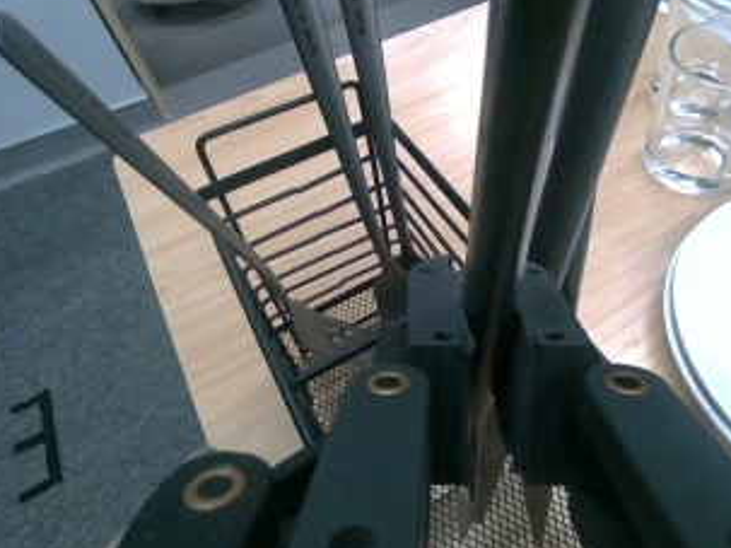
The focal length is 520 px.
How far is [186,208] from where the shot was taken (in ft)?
0.558

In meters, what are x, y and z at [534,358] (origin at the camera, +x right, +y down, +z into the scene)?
(0.025, 0.013, 0.075)

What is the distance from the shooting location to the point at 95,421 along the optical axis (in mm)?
995

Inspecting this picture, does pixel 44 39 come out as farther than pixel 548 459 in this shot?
Yes

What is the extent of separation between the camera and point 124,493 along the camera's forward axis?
90.7 cm

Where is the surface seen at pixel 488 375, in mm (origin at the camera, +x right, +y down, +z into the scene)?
(22, 18, 90)

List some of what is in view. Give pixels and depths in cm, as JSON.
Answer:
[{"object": "fork", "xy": [167, 187], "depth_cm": 16.2}]

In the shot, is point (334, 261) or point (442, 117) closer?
point (334, 261)

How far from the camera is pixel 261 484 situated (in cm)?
6.0

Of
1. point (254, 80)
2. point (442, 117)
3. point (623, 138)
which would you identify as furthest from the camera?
point (254, 80)

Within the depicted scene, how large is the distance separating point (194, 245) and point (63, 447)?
80.2 cm

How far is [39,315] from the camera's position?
3.812ft

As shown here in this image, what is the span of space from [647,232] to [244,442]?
268 millimetres

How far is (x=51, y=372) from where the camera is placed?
3.513 feet

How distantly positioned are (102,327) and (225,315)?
91.2 centimetres

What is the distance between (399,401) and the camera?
0.068 meters

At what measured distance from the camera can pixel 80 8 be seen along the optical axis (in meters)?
1.275

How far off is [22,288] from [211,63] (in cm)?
84.3
